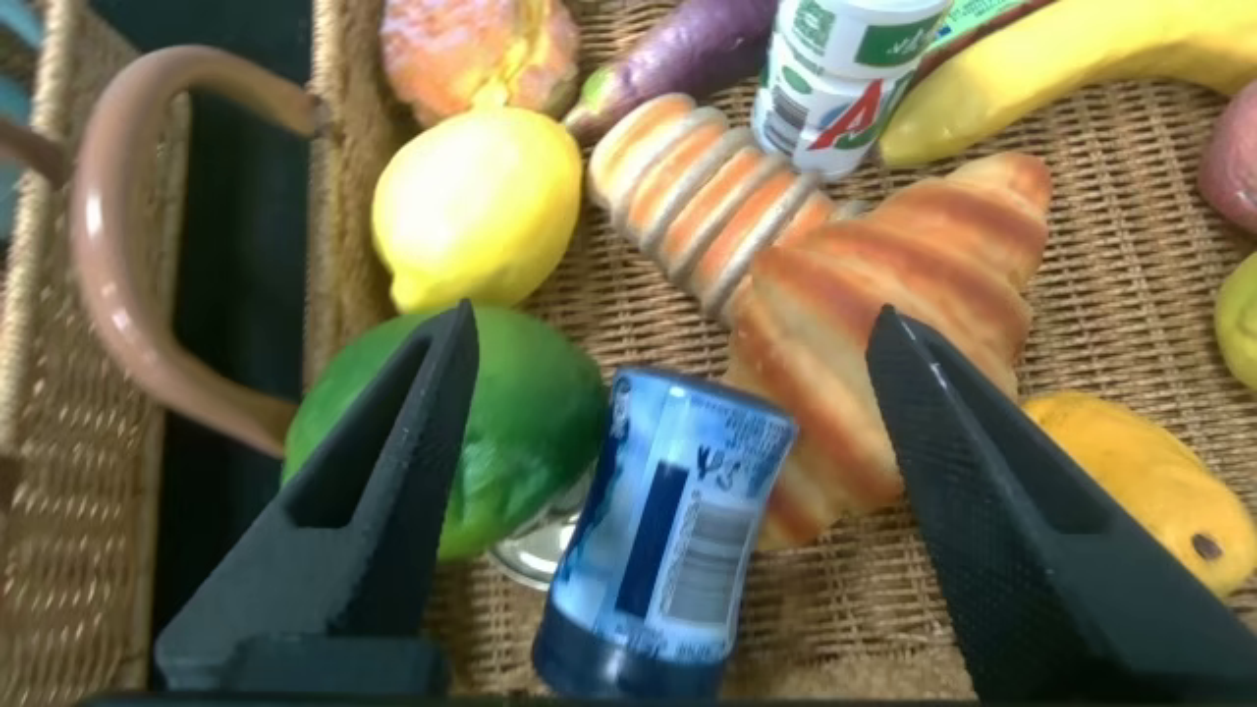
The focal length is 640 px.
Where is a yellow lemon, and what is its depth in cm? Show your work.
Pixel: (478, 207)
Opposite edges: (372, 216), (580, 200)
Span in the image = sqrt((580 - 372)^2 + (216 - 200)^2) = 209 px
Real span: about 7.2 cm
Depth = focal length * real span / span in the image = 640 * 7.2 / 209 = 22.0 cm
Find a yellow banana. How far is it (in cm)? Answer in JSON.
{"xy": [1100, 48], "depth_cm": 23.9}
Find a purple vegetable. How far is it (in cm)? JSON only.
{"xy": [676, 71], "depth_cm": 25.1}
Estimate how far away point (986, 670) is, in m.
0.085
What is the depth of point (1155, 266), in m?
0.247
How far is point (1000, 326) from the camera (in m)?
0.169
